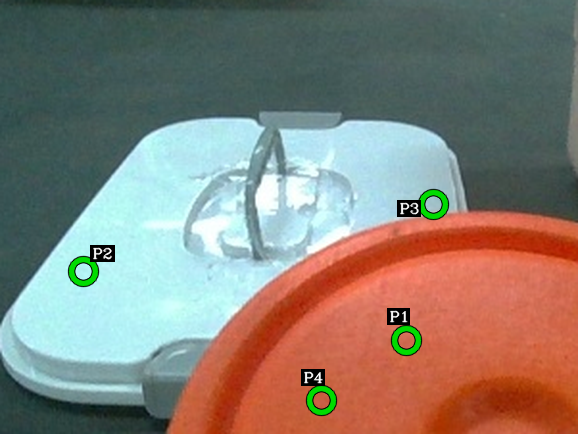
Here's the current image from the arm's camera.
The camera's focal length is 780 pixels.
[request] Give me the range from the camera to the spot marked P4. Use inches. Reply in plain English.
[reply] The camera is separated from the spot marked P4 by 2.5 inches.
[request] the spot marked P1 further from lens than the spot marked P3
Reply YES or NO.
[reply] NO
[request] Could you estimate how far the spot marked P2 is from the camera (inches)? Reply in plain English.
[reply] From the lens, the spot marked P2 is about 17.0 inches away.
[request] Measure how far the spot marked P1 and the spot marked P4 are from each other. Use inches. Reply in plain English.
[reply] The distance from the spot marked P1 to the spot marked P4 is 0.3 inches.
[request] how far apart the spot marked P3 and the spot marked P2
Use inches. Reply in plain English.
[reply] From the spot marked P3 to the spot marked P2 it is 8.5 inches.
